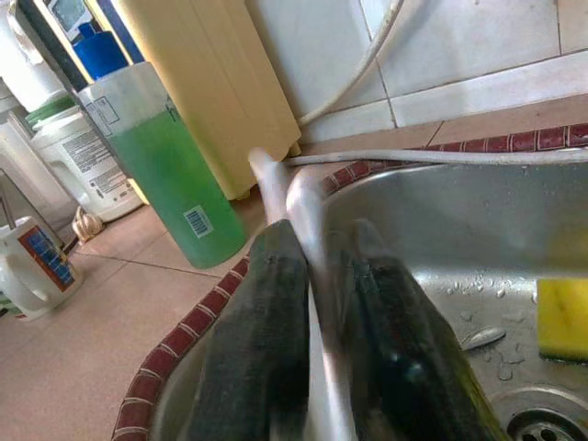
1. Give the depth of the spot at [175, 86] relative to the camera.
About 13.5 in.
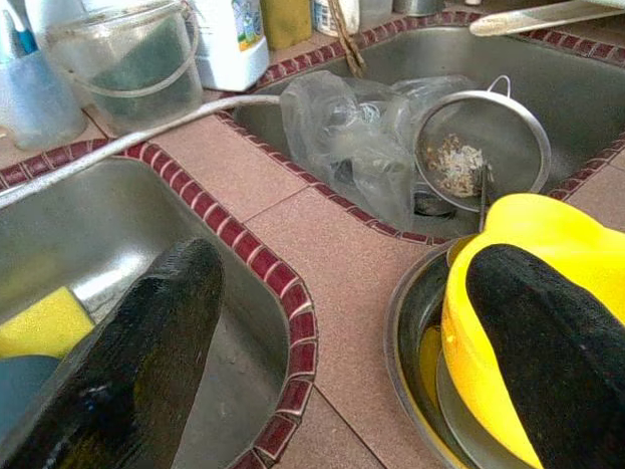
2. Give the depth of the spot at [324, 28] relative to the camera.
About 21.2 in.
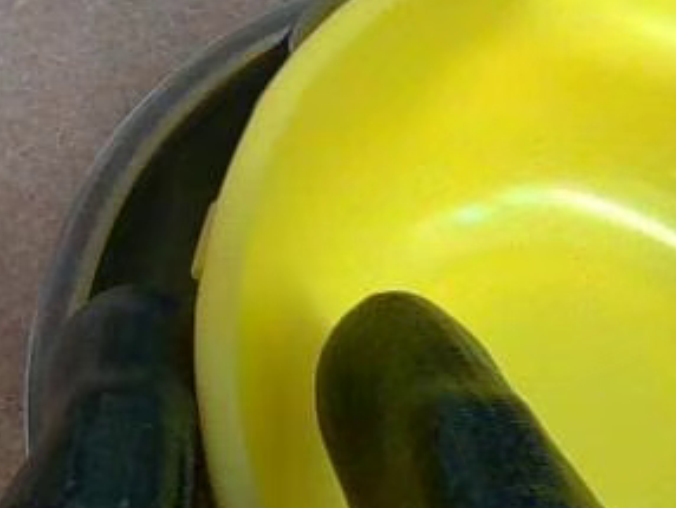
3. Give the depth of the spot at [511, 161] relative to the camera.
About 5.8 in.
